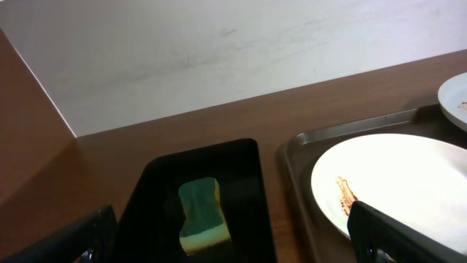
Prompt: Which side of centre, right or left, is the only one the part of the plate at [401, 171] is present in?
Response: Right.

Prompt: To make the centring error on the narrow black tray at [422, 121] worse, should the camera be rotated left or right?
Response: Left.

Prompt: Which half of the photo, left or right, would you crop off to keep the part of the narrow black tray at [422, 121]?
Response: Left.

